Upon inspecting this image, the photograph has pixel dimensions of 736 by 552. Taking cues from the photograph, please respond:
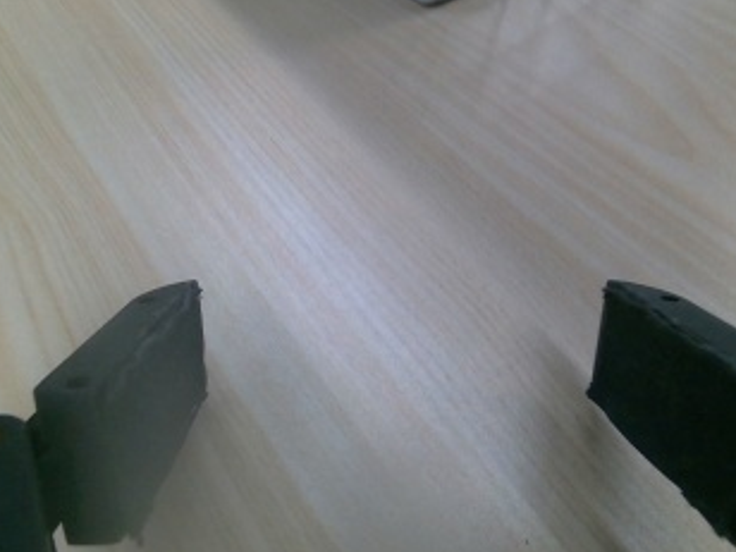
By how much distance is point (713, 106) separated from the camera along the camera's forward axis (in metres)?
0.151

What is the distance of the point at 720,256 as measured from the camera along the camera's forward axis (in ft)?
0.412

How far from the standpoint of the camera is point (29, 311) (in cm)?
11.4

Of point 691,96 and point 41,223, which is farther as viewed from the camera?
point 691,96

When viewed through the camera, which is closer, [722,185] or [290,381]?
[290,381]

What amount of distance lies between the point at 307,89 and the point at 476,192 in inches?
2.30

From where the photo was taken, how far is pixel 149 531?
0.307ft

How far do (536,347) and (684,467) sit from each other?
0.139 ft

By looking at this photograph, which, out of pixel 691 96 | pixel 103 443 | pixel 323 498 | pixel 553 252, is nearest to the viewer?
pixel 103 443

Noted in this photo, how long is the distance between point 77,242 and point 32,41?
0.268 feet

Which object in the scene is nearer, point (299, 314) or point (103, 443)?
point (103, 443)

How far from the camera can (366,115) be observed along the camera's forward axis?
0.146 meters

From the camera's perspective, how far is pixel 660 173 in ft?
0.453

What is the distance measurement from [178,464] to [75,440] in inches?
1.71

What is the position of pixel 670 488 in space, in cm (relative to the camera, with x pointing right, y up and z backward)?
(5.7, -4.0, -9.9)

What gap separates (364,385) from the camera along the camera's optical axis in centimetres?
10.8

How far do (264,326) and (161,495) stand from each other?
3.9 cm

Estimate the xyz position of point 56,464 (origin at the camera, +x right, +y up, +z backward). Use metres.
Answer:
(-0.037, -0.022, -0.060)

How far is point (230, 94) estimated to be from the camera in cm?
14.9

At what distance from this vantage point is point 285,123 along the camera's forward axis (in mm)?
144

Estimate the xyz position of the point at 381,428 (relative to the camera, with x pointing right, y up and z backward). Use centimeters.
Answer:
(0.3, -3.1, -10.4)

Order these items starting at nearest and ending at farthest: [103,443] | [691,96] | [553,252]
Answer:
[103,443] → [553,252] → [691,96]
